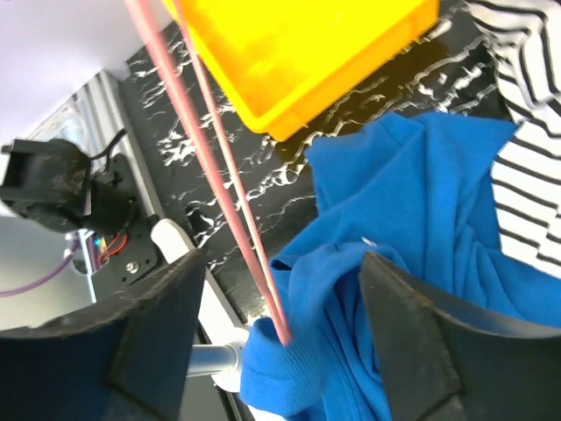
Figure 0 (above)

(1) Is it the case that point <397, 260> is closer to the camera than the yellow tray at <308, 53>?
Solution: yes
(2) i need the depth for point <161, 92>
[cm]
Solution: roughly 52.2 centimeters
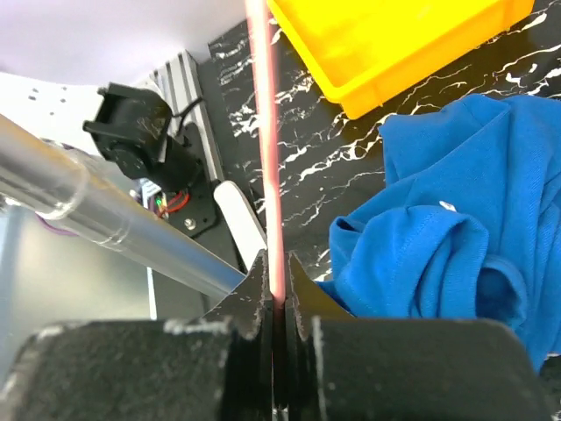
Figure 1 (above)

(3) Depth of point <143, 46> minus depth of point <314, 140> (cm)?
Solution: roughly 20.5 centimeters
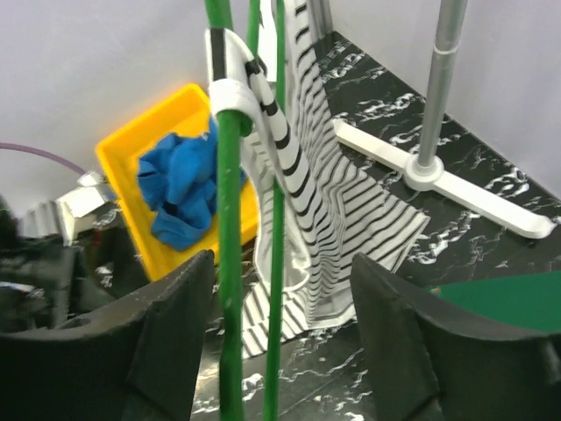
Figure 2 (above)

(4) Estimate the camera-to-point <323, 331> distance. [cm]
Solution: roughly 48.9 centimeters
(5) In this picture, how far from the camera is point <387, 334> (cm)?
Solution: roughly 9.8 centimeters
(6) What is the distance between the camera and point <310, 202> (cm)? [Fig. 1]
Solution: roughly 38.6 centimeters
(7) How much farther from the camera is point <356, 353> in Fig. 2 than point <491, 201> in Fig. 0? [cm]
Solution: 18.3 centimeters
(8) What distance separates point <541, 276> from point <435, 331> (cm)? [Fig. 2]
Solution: roughly 45.6 centimeters
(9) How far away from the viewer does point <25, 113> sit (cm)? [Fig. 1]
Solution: roughly 35.6 centimeters
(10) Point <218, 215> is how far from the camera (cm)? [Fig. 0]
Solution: roughly 40.9 centimeters
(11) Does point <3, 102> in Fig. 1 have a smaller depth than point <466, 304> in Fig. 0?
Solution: no
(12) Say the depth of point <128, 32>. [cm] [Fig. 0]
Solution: roughly 57.6 centimeters
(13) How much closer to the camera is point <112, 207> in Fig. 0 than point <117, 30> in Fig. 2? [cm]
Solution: 16.6 centimeters
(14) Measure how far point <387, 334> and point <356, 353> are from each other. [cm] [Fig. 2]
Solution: roughly 40.6 centimeters
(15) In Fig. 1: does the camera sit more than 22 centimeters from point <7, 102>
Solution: yes
